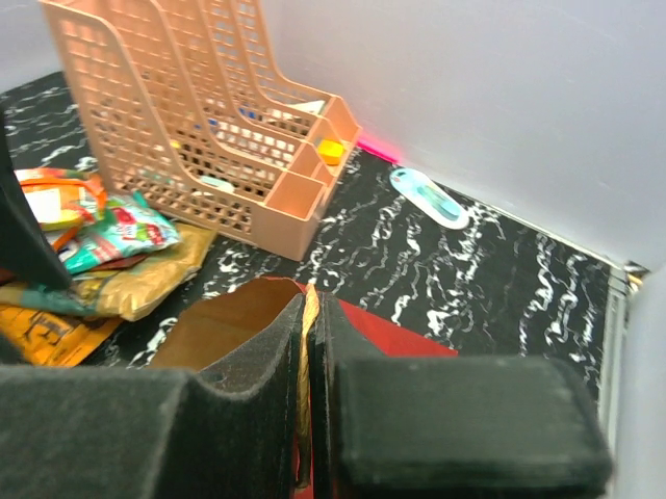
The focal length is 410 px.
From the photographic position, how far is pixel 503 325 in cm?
58.9

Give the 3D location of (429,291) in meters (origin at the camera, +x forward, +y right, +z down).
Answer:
(0.608, 0.142, 0.057)

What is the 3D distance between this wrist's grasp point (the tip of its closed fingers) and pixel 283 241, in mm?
437

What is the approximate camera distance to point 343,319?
116mm

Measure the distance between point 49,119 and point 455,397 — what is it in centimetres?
88.9

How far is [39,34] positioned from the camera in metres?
0.776

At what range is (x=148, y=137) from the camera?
0.517m

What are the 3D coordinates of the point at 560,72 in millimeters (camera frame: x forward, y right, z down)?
(599, 335, -268)

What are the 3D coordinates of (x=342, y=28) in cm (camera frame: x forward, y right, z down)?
(70.8, 1.6, -39.2)

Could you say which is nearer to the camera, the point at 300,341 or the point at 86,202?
the point at 300,341

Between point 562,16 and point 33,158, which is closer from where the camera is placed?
point 562,16

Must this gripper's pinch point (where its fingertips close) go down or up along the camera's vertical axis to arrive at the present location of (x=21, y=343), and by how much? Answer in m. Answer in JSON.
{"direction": "down", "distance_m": 0.079}

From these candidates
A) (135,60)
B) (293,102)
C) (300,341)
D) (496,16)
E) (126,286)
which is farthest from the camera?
(293,102)

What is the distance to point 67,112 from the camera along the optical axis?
2.404 feet

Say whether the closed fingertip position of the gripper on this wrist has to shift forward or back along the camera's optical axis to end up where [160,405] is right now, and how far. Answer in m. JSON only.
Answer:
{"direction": "back", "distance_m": 0.115}

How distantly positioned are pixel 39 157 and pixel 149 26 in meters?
0.322

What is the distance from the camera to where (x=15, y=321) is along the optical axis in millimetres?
432

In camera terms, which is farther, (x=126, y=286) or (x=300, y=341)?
(x=126, y=286)

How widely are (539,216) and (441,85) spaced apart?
29.5 centimetres

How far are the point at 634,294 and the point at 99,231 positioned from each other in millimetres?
832

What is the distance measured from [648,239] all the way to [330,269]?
54.5cm

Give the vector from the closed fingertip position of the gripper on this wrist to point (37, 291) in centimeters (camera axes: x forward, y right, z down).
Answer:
(29.1, -31.4, 2.5)

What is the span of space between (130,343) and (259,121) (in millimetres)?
445

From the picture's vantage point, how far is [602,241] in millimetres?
721

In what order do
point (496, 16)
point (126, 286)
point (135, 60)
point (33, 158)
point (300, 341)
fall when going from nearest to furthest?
1. point (300, 341)
2. point (126, 286)
3. point (135, 60)
4. point (496, 16)
5. point (33, 158)

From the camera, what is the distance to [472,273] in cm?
64.4

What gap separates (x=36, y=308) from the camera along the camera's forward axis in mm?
443
